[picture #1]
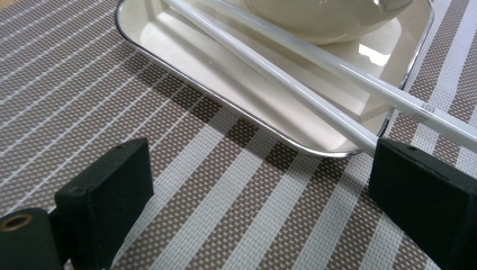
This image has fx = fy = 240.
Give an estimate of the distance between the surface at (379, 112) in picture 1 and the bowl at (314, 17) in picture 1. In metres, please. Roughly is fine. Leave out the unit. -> 0.05
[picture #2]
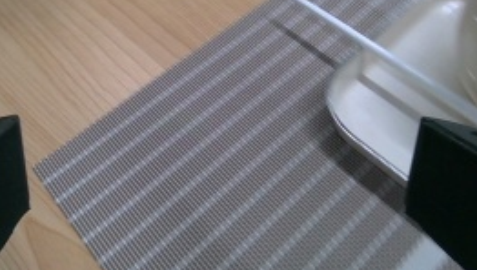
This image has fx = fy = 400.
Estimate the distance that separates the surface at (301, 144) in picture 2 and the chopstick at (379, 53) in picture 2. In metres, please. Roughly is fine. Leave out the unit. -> 0.07
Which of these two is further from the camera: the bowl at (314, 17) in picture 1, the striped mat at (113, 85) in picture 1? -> striped mat
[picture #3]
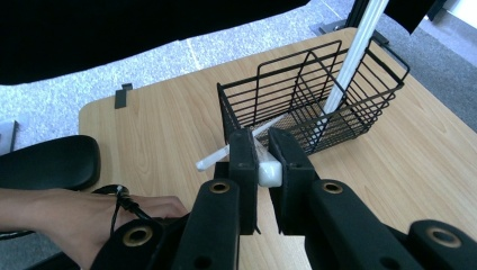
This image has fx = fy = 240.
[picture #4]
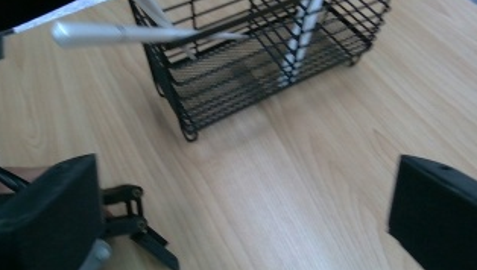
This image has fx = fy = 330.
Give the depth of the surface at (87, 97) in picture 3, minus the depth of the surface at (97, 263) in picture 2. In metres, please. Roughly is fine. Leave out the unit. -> 1.20
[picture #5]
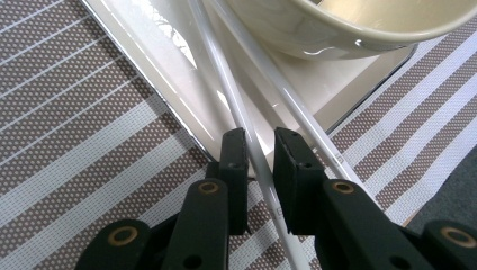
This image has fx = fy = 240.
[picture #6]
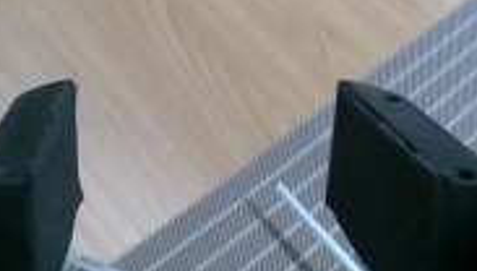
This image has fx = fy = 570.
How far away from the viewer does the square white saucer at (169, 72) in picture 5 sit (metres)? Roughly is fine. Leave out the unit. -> 0.13
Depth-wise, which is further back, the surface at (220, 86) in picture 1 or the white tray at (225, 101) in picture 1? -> surface at (220, 86) in picture 1
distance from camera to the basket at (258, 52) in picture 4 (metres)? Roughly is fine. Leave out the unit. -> 0.36
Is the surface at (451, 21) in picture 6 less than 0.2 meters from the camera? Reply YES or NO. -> NO.
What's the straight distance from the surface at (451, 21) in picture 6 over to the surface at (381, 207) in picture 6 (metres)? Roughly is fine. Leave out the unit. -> 0.32
